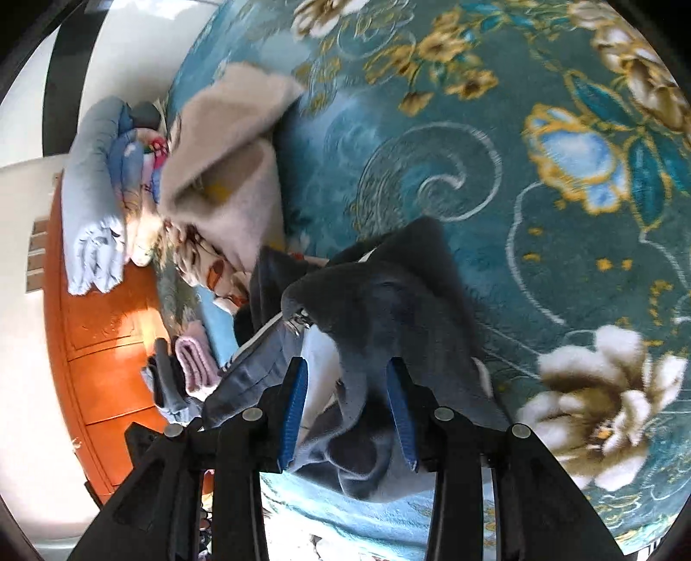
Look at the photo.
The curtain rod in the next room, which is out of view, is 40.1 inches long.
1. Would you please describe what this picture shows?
A two-fingered gripper is positioned over a dark grey garment on a teal floral bedspread, with other clothes and an orange-brown wooden headboard or panel off to the left.
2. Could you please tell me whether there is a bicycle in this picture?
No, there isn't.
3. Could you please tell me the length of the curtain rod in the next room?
The curtain rod in the next room is 40.1 inches long.
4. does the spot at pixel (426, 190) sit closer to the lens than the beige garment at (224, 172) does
Yes
